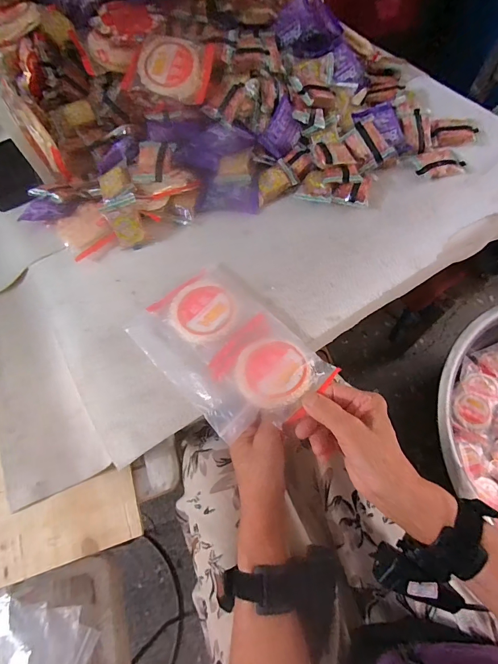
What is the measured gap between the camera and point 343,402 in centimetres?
33.9

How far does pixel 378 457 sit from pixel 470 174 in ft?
1.37

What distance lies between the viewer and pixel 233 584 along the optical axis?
0.32 m

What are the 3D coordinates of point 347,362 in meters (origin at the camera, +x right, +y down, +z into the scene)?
(0.253, 0.078, 0.911)

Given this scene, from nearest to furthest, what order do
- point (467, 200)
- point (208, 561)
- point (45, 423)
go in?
point (208, 561), point (45, 423), point (467, 200)

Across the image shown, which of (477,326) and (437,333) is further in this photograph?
(437,333)

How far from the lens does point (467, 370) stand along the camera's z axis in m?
0.82

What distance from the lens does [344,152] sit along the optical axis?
0.47m

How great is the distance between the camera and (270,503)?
0.33 m

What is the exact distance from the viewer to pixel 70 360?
0.42 meters

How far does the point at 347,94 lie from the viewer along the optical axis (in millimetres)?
501

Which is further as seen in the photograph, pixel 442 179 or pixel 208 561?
pixel 442 179

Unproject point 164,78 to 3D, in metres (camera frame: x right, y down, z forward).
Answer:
(-0.107, -0.322, 0.449)

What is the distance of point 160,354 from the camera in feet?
1.29

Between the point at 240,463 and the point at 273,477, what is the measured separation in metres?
0.04

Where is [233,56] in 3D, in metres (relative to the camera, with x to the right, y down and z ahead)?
(-0.021, -0.365, 0.468)

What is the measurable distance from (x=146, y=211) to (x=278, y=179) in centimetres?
18.5

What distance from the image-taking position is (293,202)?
0.49 m

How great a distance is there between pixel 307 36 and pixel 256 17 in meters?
0.08

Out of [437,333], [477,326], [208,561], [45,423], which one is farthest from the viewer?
[437,333]

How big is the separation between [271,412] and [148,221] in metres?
0.31

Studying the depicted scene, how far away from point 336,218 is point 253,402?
28.0 centimetres
